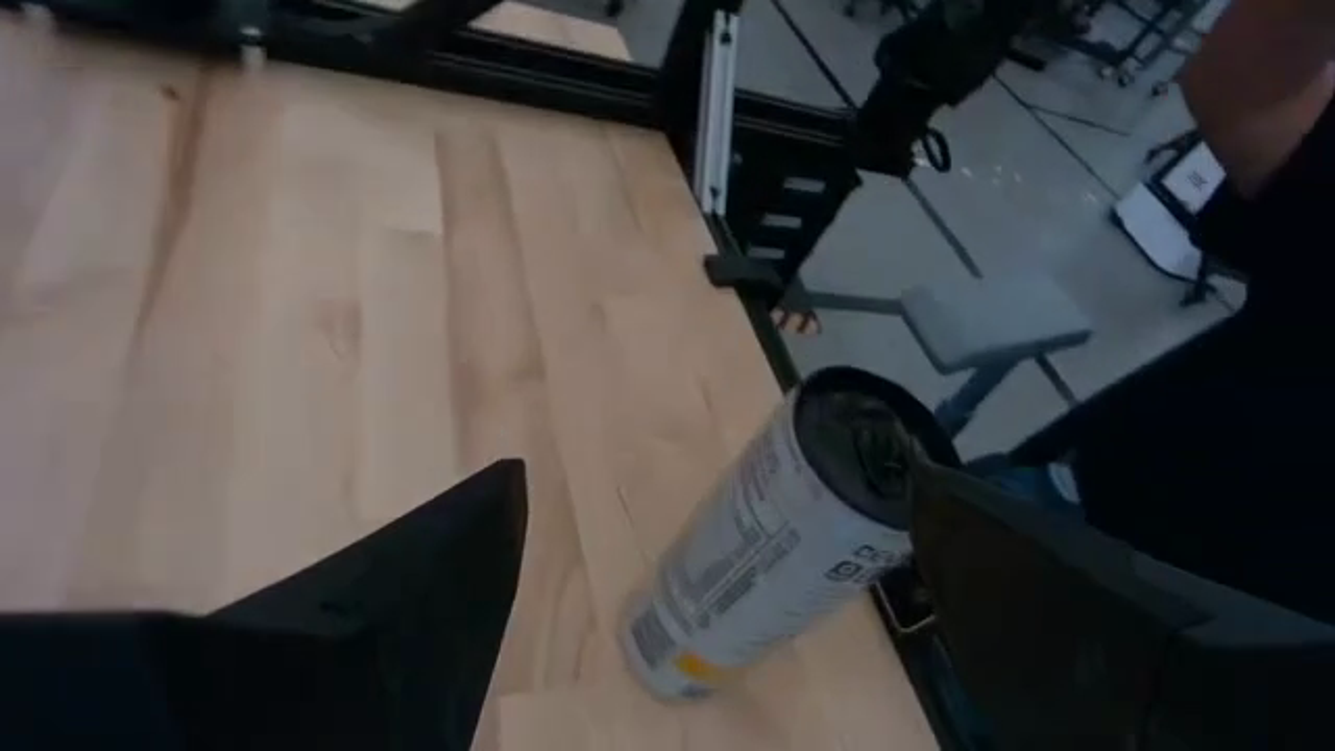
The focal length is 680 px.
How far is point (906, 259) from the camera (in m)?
2.334
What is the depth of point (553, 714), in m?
0.263
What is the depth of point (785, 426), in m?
0.190
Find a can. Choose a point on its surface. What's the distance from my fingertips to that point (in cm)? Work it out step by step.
Where the fingertips would meet: at (734, 500), depth ≈ 11.0 cm
Can: at (795, 535), depth ≈ 18.8 cm
Forward = object depth - fingertip depth = 18.8 - 11.0 = 7.8 cm
Right of the fingertips ≈ 2.4 cm
Down from the fingertips ≈ 2.3 cm
Distance = √(forward² + right² + down²) = √(7.8² + 2.4² + 2.3²) = 8.5 cm
